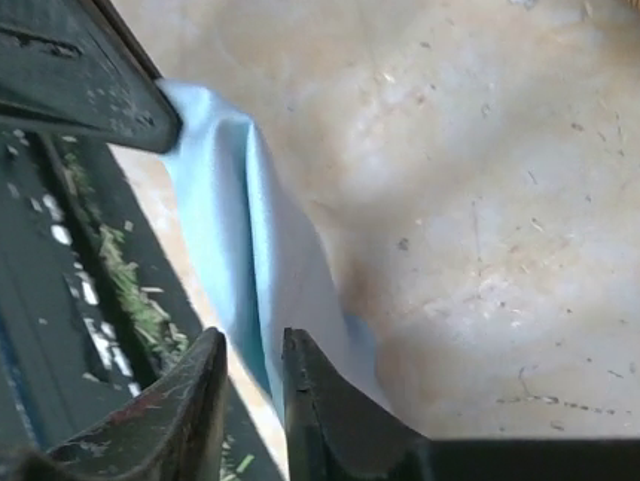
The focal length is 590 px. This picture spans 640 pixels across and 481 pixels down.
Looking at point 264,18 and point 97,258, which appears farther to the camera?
point 97,258

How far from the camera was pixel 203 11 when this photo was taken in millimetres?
251

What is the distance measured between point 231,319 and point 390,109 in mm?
102

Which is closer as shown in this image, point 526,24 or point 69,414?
point 526,24

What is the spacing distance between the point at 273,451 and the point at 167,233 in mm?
100

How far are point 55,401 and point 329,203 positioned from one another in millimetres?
159

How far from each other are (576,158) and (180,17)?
0.17m

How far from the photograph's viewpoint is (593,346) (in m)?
0.18

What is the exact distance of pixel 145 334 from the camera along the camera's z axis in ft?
0.86

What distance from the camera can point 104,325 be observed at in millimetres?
252

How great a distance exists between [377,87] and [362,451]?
16.4 centimetres

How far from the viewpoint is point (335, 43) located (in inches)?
8.83

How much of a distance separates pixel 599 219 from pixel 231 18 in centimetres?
16.1

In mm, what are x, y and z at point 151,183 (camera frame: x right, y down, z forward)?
(-74, -25, 252)

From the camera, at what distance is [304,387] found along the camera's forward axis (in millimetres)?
108

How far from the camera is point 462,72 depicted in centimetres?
20.4

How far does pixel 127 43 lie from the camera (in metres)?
0.16

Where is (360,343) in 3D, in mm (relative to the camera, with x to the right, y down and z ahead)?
(14, 36, 205)

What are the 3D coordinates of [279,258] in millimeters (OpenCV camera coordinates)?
(-11, 5, 159)

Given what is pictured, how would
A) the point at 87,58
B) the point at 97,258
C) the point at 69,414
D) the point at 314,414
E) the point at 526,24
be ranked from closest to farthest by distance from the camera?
the point at 314,414 < the point at 87,58 < the point at 526,24 < the point at 69,414 < the point at 97,258

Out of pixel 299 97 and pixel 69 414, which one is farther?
pixel 69 414

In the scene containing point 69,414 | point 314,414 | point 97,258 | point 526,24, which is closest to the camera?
point 314,414

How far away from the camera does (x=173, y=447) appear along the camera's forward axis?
8.6 centimetres
